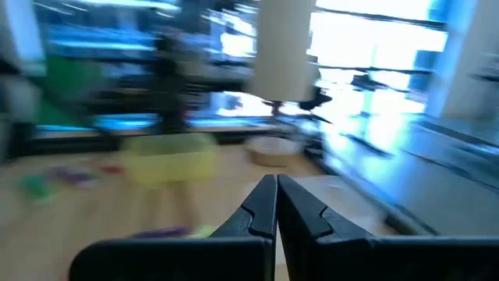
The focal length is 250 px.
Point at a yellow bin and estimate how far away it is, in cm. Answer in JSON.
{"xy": [165, 158], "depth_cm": 52.1}
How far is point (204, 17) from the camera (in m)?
1.703
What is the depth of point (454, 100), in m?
3.184
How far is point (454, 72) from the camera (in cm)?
312.7
